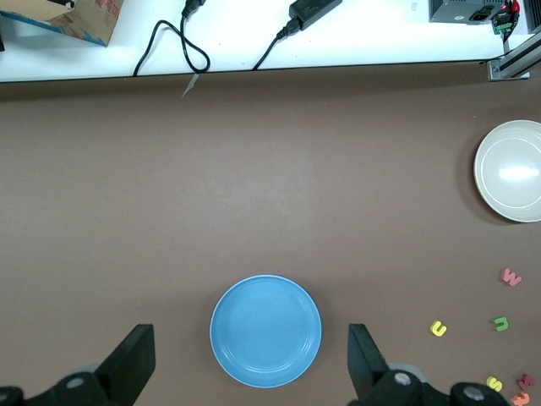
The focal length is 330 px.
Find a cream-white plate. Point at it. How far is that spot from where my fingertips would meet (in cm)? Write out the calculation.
Where the fingertips would meet: at (252, 330), depth: about 16.4 cm
Cream-white plate: at (510, 168), depth: about 64.0 cm
Forward = object depth - fingertip depth = 64.0 - 16.4 = 47.6 cm
Right of the fingertips: about 47.9 cm
Down from the fingertips: about -13.7 cm
Total distance = sqrt(forward^2 + right^2 + down^2) = sqrt(47.6^2 + 47.9^2 + (-13.7)^2) = 68.9 cm
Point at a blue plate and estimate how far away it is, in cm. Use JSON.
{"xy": [265, 331], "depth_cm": 59.9}
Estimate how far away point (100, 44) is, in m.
0.607
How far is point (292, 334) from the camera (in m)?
0.600
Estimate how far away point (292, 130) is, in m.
0.628
